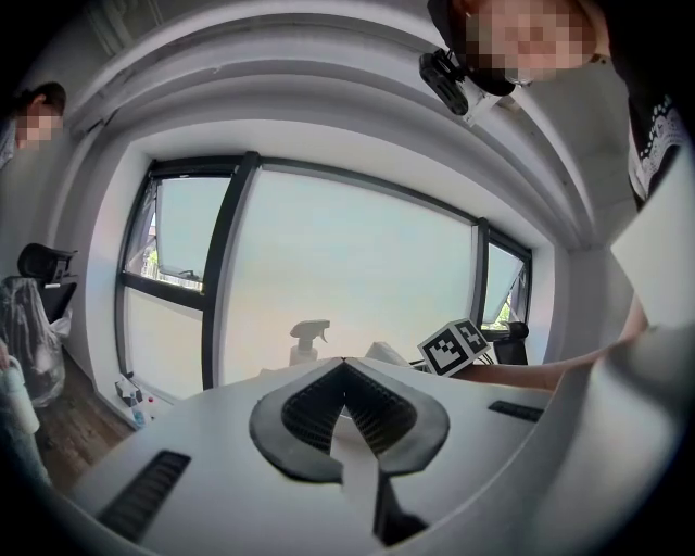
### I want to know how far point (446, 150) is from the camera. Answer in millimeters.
652 mm.

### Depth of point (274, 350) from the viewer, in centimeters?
83.2 cm.

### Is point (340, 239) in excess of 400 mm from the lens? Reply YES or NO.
YES.

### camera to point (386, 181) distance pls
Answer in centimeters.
89.2 cm.

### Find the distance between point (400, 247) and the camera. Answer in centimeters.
96.0 cm.

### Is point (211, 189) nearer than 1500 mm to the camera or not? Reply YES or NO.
YES.

